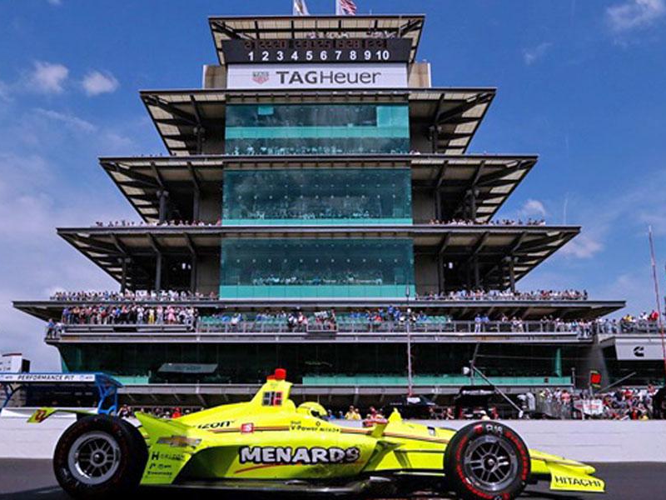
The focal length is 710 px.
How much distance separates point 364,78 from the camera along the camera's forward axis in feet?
159

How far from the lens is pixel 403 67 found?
48.9 metres

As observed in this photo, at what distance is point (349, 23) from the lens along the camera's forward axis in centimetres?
5306

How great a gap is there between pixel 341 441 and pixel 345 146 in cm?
3894

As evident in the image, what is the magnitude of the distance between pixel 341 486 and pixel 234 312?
34.6 metres

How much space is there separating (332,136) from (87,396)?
76.8 feet

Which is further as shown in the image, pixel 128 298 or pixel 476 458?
pixel 128 298

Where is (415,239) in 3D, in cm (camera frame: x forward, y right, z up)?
(4527, 526, 67)

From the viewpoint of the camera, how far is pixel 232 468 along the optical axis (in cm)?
883

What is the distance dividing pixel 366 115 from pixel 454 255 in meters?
11.5

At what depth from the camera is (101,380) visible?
30.3ft

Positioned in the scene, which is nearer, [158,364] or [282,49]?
[158,364]

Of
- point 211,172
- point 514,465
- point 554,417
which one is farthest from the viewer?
point 211,172

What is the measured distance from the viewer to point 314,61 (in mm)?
48575

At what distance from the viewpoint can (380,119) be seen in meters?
47.2

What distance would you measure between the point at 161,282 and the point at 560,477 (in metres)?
41.6

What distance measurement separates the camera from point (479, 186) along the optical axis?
50.4 metres

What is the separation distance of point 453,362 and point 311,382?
8124 millimetres

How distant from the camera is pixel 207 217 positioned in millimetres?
50351

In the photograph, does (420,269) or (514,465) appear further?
(420,269)

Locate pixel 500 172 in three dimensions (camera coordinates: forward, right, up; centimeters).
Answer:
(4791, 1124, 517)

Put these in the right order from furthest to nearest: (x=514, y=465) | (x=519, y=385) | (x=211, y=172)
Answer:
(x=211, y=172) → (x=519, y=385) → (x=514, y=465)

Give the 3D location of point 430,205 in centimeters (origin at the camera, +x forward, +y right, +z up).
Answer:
(5139, 704, 322)
